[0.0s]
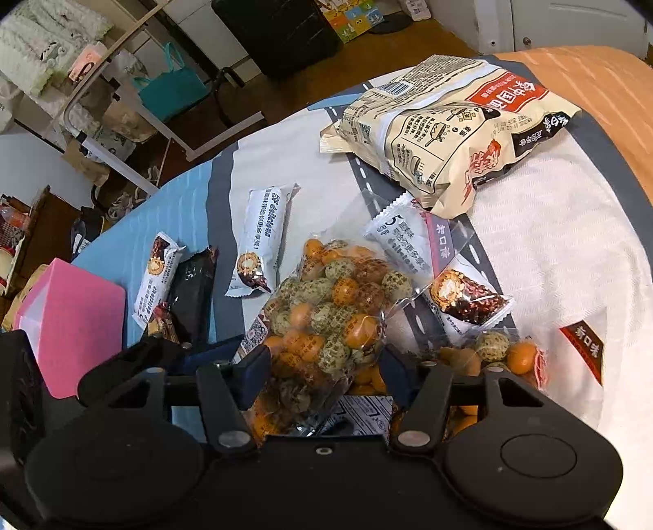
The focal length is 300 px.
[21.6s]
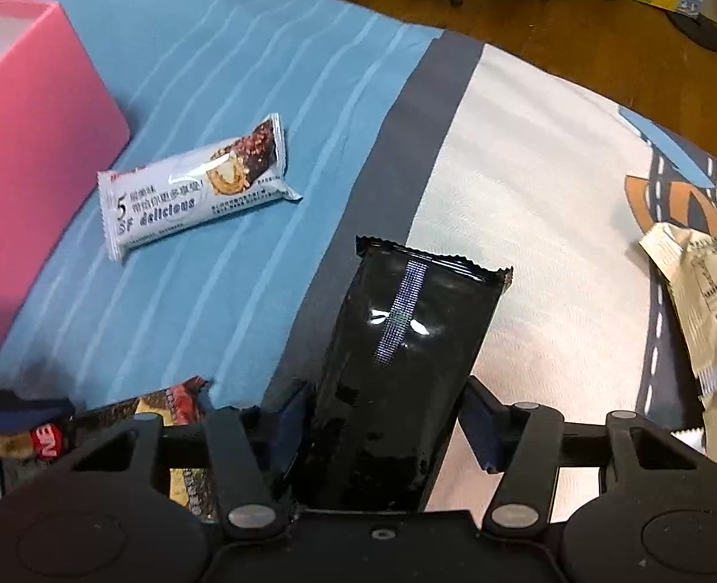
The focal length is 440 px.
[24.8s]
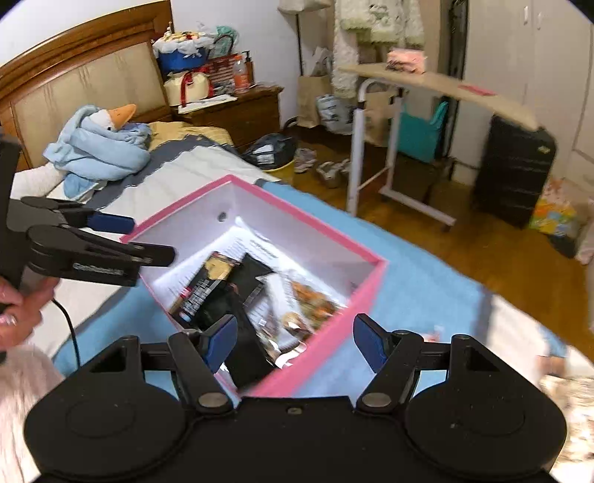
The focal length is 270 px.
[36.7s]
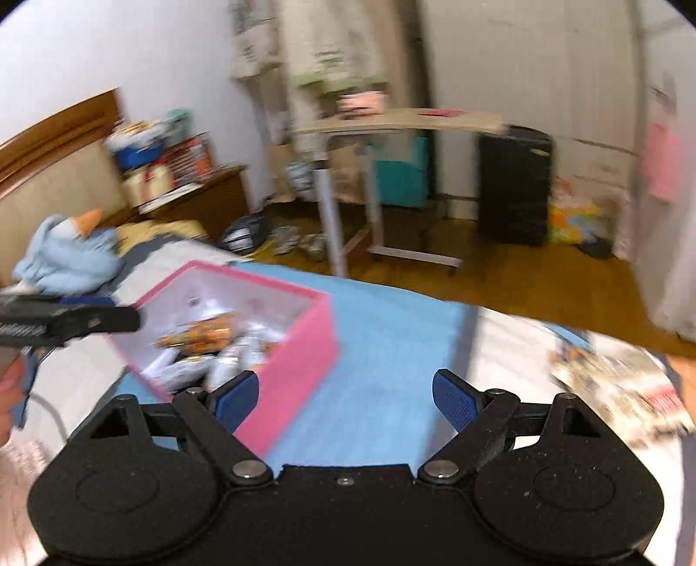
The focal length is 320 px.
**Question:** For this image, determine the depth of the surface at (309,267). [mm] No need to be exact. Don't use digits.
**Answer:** One thousand four hundred sixty-four millimetres

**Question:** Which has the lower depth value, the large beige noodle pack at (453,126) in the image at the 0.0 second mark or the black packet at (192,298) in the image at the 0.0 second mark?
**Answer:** The large beige noodle pack

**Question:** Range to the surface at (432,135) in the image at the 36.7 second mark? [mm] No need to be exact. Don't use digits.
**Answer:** One thousand three hundred eighty-one millimetres

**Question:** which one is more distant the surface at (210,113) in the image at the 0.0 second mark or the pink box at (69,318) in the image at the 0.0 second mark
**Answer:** The surface at (210,113) in the image at the 0.0 second mark

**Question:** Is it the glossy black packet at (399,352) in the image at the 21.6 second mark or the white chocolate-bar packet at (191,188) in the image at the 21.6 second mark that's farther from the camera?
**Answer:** The white chocolate-bar packet

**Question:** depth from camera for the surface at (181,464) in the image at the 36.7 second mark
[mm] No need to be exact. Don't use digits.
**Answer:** Fifty-three millimetres

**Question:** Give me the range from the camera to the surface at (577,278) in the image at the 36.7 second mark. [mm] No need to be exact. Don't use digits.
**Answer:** One thousand one hundred nineteen millimetres

